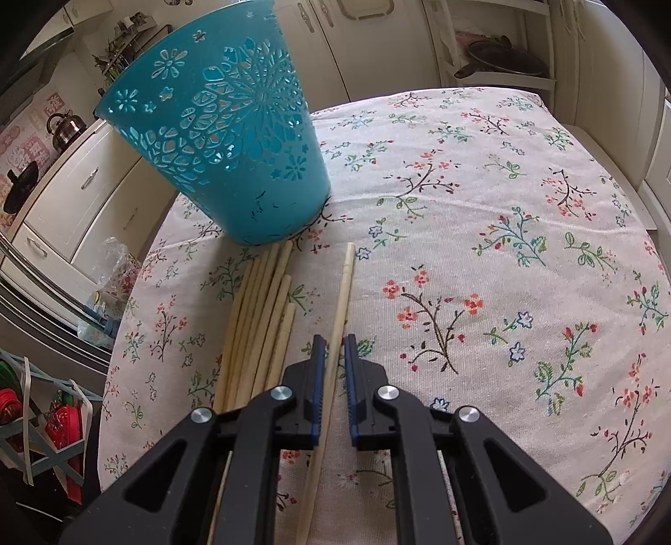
Query: Can you tell how far pixel column 528, row 429 is from the camera?
Result: ~7.5 cm
Query: Camera distance of pixel column 230, row 478?
Result: ~4.2 cm
Query: camera to pixel column 510, row 375 distance pls
Result: ~9.2 cm
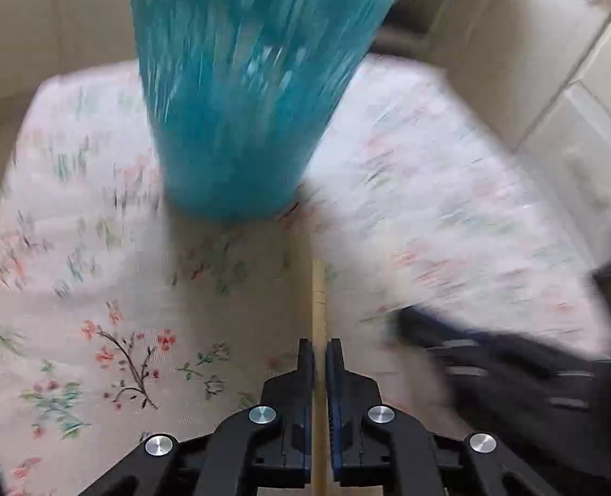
Query: Can you tell how far pixel column 457, row 333 is from the camera?
Result: ~16.2 cm
Query: Camera distance of pixel column 305, row 118?
Result: ~14.2 cm
Query: camera to pixel column 534, row 215 distance pls
Result: ~30.1 cm
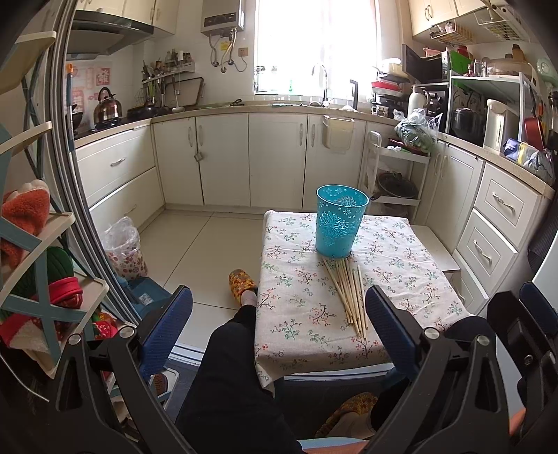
Query: Can you tell how far pixel column 265, row 46 is from the camera?
Result: ~136.5 cm
Query: Camera distance of pixel column 216, row 324?
Result: ~80.8 cm
Query: camera to pixel column 194, row 181 distance pls
Result: ~146.5 cm
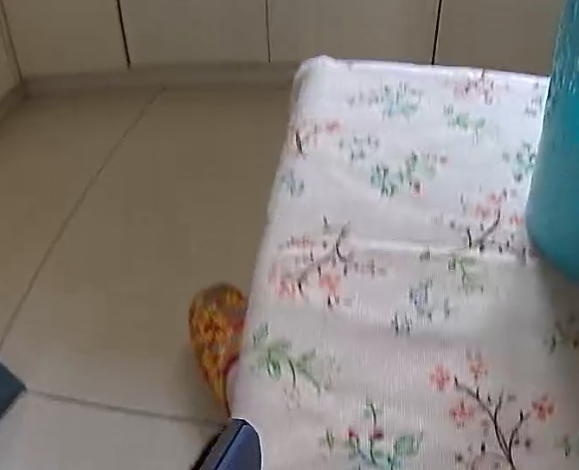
Query: Can you tell how far pixel column 19, row 4 is from the camera?
Result: ~115.8 cm
Query: Camera distance of pixel column 385, row 217?
Result: ~28.1 cm
Query: camera to pixel column 391, row 439 distance pls
Result: ~19.1 cm
